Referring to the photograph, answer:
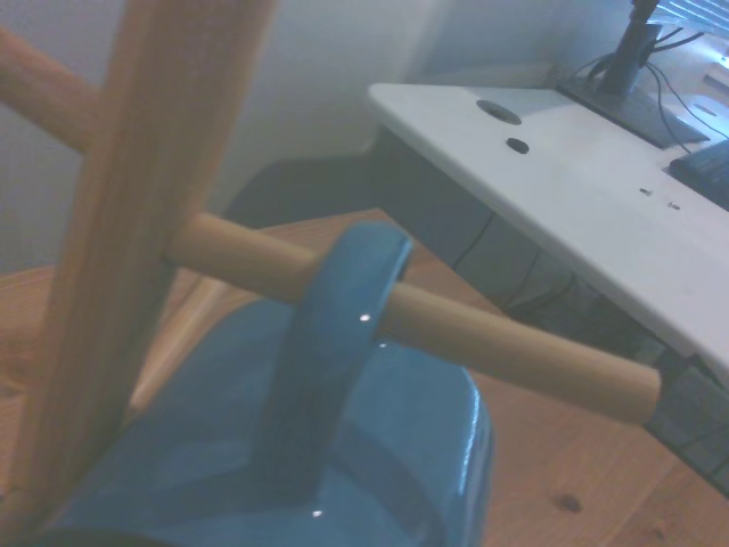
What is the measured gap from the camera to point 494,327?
0.348 feet

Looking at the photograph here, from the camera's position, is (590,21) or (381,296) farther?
(590,21)

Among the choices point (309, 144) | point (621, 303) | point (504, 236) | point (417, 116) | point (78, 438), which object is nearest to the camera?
point (78, 438)

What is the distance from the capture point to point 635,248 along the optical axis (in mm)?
731

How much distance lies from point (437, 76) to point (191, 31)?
40.53 inches

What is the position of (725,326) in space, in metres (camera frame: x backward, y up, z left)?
(-0.657, -0.046, -0.336)

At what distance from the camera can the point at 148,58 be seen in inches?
3.80

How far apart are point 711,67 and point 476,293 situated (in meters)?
1.778

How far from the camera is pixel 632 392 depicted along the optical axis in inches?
4.02

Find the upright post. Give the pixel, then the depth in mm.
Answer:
(149, 228), 111 mm

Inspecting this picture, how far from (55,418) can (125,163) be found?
55 mm

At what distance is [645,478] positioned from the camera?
0.455m

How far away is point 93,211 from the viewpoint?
109mm

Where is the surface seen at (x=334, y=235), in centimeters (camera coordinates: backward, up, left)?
(-55.5, 3.3, 2.2)

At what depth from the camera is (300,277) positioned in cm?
11.1

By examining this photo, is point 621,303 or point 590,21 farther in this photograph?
point 590,21

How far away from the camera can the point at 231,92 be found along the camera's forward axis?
10.4 cm

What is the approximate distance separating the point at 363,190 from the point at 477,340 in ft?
3.359
